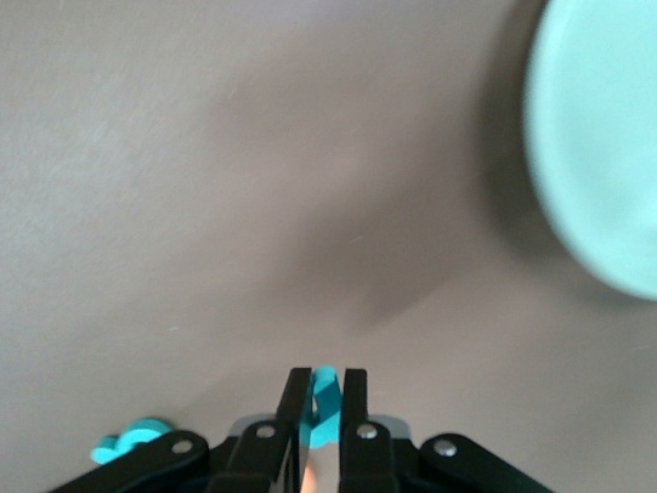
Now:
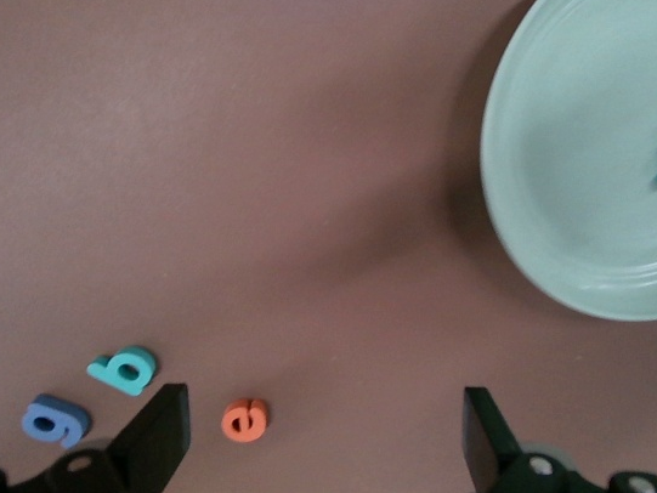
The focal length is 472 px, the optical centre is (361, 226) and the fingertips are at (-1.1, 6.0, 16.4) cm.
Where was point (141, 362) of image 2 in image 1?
[157, 437]
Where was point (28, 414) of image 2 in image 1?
out of view
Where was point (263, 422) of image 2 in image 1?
[313, 480]
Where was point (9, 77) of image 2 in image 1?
out of view
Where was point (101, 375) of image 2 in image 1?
[109, 460]
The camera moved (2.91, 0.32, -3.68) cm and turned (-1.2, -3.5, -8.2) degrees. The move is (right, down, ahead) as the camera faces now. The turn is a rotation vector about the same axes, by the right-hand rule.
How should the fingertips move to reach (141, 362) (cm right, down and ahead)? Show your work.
In image 1: (157, 437)
Lens distortion: small
Without the rotation = (157, 437) rotated by (1.2, 3.5, 8.2) degrees = (166, 392)
Disparity in y = 392 - 362 = 30 px
Pixels from centre = 392 - 226 = 166 px
Depth = (focal length * move down - pixels from centre * move ahead) / disparity = (472 * 0.32 - 166 * (-3.68)) / 30 = (151.04 - (-610.88)) / 30 = 761.92 / 30 = 25.4 cm
Right of the camera ≈ -12.0 cm
Down from the camera ≈ 7.4 cm
Offset = (right, down, depth) - fingertips = (-12.0, 7.4, 25.4) - (-1.1, 6.0, 16.4) = (-10.9, 1.4, 9.0) cm
Is that point where the fingertips would close? no
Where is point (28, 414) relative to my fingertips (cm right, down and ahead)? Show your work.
In image 1: out of view, so can't triangulate
Estimated depth ≈ 26.4 cm
Right of the camera ≈ -18.9 cm
Down from the camera ≈ 10.7 cm
Offset = (right, down, depth) - fingertips = (-18.9, 10.7, 26.4) - (-1.1, 6.0, 16.4) = (-17.8, 4.7, 10.0) cm
Is that point where the fingertips would close? no
